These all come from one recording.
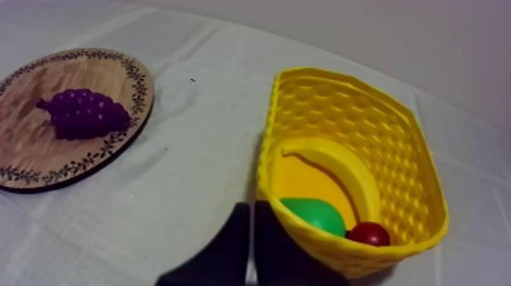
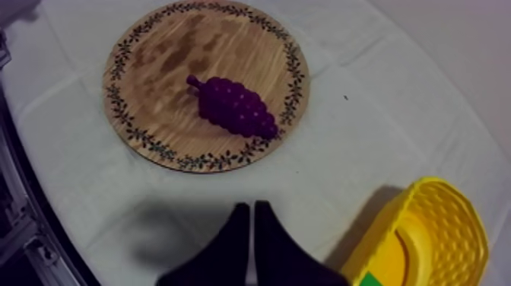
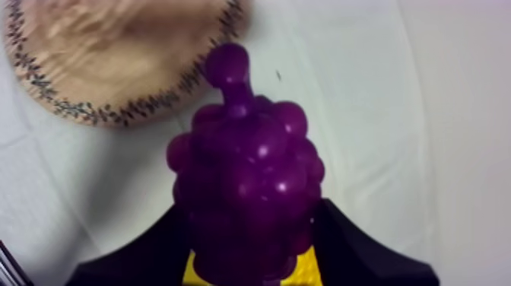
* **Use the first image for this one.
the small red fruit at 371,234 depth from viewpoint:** 26.4 centimetres
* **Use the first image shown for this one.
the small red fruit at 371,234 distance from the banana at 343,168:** 10.2 centimetres
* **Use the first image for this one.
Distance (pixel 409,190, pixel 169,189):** 25.6 centimetres
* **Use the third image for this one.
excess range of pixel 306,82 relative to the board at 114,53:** 8.6 centimetres
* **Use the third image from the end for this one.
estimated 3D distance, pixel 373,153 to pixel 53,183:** 38.4 centimetres
